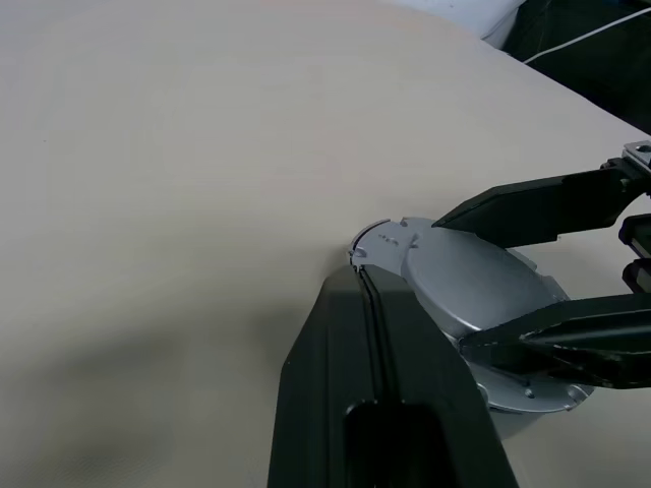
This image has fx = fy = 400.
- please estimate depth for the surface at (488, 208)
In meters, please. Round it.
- Looks like 0.16 meters.
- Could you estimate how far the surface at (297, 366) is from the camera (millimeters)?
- Its depth is about 63 millimeters.
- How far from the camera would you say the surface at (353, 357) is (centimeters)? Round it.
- 6 centimeters.
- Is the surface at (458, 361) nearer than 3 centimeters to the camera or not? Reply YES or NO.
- NO.
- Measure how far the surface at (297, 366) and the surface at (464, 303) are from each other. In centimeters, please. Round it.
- I get 8 centimeters.
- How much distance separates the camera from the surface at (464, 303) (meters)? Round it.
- Around 0.12 meters.
